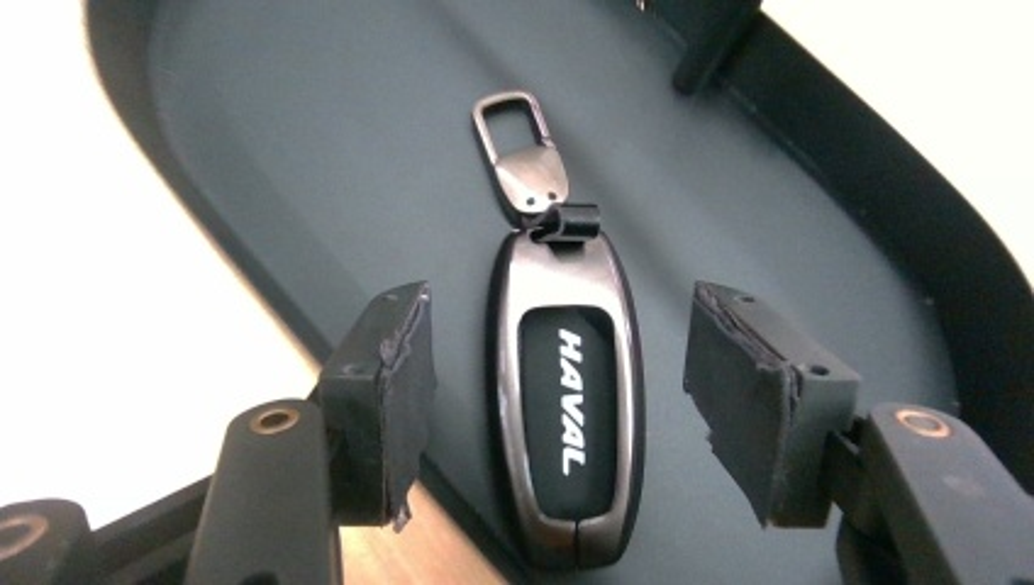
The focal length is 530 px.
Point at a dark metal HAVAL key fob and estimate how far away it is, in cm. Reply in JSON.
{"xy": [564, 335], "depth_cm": 14.1}
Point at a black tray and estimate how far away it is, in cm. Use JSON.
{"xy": [291, 103], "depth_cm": 16.8}
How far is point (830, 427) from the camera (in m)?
0.070
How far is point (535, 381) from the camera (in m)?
0.139
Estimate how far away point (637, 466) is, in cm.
13.5
